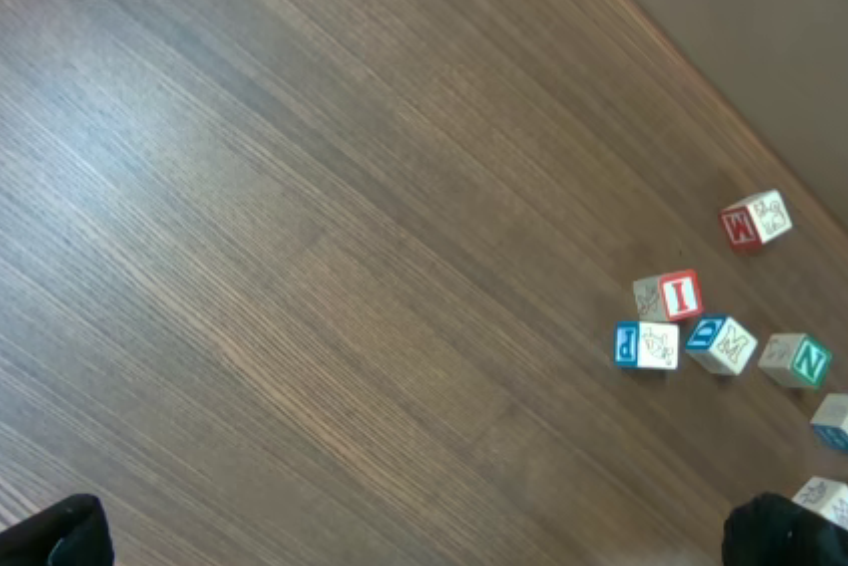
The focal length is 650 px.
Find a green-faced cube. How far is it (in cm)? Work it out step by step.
Pixel: (796, 358)
Opposite edges: (782, 386), (807, 336)
Span in the image = √((807 − 782)² + (386 − 336)²) = 56 px
Physical span ≈ 4.2 cm
Depth = focal length × physical span ÷ span in the image = 650 × 4.2 ÷ 56 = 48.8 cm
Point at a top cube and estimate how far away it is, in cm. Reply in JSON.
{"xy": [756, 223], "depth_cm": 46.0}
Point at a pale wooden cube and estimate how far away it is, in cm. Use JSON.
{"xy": [844, 420], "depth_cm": 47.0}
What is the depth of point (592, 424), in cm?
44.7
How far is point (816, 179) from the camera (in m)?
0.507
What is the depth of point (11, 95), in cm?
36.7
